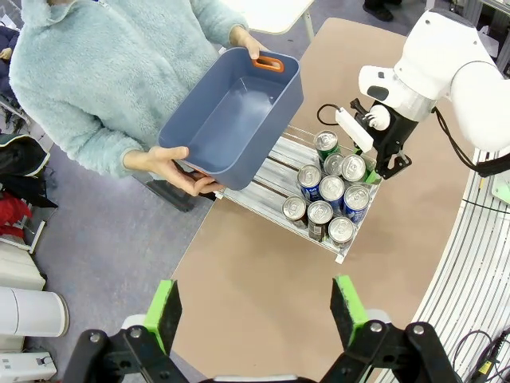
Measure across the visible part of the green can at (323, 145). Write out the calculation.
Actual span ≈ 4.4 cm
Endpoints: (316, 149), (337, 140)
Span in pixels = √((337 − 316)² + (149 − 140)²) = 23 px
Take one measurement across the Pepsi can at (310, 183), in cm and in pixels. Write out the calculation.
Actual span ≈ 4.1 cm
Endpoints: (299, 183), (319, 183)
Span in pixels = 319 − 299 = 20 px
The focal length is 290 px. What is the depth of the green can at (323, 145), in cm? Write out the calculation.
Depth = focal length × actual span / span in pixels = 290 × 4.4 / 23 = 55.5 cm
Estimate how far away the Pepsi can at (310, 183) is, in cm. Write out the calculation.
Depth = focal length × actual span / span in pixels = 290 × 4.1 / 20 = 59.5 cm
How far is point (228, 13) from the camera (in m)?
0.626
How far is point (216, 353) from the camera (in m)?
0.659
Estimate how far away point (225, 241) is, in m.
0.745
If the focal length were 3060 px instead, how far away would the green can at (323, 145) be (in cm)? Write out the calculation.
Depth = focal length × actual span / span in pixels = 3060 × 4.4 / 23 = 585.4 cm
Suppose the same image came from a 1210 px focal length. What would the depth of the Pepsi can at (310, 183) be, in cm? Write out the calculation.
Depth = focal length × actual span / span in pixels = 1210 × 4.1 / 20 = 248.1 cm
